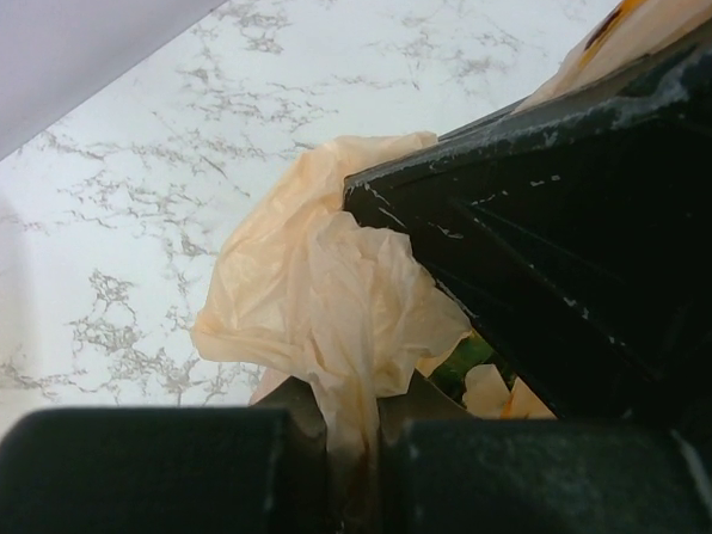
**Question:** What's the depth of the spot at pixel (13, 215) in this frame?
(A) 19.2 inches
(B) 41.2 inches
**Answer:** (A) 19.2 inches

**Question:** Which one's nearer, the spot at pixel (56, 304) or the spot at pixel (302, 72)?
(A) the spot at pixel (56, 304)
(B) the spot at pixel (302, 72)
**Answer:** (A) the spot at pixel (56, 304)

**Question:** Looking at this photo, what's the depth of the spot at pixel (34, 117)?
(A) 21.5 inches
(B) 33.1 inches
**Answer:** (A) 21.5 inches

